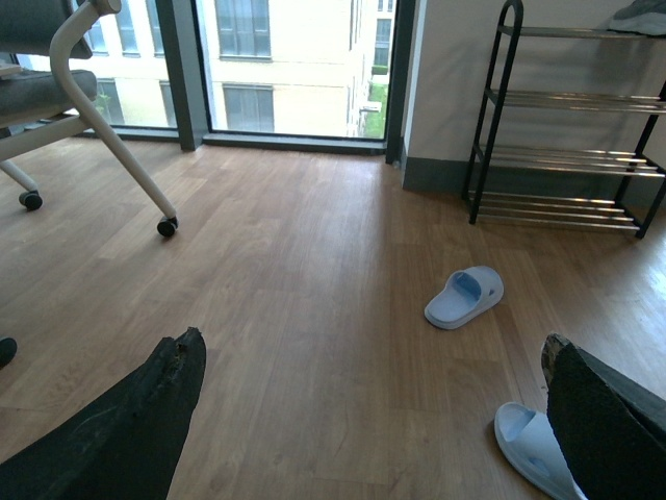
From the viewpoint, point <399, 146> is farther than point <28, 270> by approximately 22.9 inches.
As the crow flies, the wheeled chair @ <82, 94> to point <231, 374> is 25.3 inches.
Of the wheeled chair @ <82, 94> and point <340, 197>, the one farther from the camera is point <340, 197>.
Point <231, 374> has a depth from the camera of 29.1 inches.
